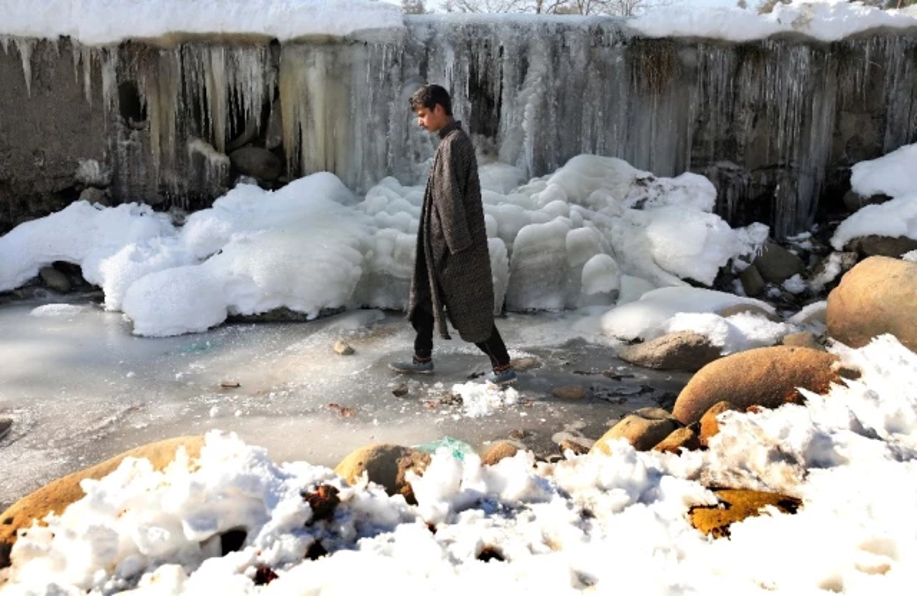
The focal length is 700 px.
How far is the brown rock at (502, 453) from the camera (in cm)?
307.8
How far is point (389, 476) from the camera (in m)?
2.553
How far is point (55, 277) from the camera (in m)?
6.457
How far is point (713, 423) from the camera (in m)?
3.118
